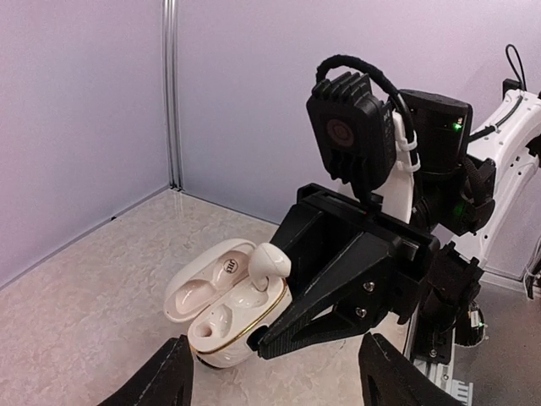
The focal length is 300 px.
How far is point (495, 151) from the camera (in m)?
0.24
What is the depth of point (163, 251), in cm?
60.0
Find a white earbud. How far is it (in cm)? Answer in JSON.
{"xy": [269, 262], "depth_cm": 12.2}
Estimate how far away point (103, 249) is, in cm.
58.3
